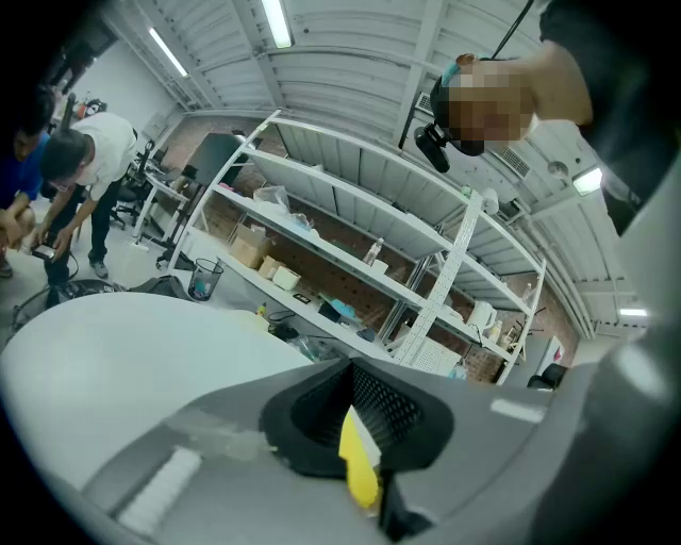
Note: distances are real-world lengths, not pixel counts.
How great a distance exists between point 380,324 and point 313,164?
181.5cm

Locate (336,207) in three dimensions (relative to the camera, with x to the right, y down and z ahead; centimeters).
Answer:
(-6.4, -60.8, 136.5)

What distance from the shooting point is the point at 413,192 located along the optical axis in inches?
47.57

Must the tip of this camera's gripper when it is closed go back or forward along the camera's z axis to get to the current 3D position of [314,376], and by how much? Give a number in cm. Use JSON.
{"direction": "back", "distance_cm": 3.3}

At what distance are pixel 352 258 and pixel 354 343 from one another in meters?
0.50

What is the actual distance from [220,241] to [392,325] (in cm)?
174.1

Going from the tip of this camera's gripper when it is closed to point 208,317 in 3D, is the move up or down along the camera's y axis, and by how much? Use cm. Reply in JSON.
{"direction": "down", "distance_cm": 3.6}

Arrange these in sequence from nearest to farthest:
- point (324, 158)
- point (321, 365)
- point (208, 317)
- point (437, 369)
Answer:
point (321, 365)
point (208, 317)
point (437, 369)
point (324, 158)

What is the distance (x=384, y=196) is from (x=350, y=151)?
0.56m

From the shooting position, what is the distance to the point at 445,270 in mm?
907

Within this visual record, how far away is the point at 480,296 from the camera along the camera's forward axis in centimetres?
131.1

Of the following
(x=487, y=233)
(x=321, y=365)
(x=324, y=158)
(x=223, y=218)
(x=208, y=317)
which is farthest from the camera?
(x=223, y=218)

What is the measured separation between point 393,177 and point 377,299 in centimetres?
109.9

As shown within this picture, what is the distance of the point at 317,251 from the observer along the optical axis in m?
1.45

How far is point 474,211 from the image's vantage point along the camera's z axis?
0.92 metres

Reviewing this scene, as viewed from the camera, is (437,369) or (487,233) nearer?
(437,369)

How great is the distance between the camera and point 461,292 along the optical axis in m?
1.45

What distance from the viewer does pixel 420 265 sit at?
1467mm

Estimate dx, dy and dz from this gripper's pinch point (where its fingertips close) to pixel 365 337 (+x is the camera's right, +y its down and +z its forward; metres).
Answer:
(0.130, 0.350, 0.875)

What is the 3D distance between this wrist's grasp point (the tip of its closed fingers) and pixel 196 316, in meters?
0.34

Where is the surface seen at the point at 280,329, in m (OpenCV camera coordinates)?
(-0.509, 0.436, 1.202)

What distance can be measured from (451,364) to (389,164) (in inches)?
59.52

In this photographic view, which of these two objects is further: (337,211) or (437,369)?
(337,211)

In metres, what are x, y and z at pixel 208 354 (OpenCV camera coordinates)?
(-0.232, 0.136, 0.209)

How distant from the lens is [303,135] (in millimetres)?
1139

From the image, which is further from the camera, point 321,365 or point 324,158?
point 324,158

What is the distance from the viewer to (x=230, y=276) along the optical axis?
1.45m
